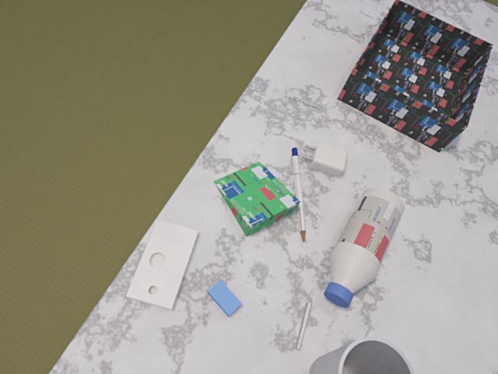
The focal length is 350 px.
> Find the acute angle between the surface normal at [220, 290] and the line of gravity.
around 0°
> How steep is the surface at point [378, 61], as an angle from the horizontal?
around 0°
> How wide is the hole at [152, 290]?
around 0.010 m
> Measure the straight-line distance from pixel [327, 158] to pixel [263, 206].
around 0.123 m
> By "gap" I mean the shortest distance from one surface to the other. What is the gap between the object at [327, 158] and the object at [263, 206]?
around 0.054 m
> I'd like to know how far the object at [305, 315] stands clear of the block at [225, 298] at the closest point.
around 0.072 m
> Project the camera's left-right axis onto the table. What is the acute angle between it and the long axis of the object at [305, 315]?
around 71°
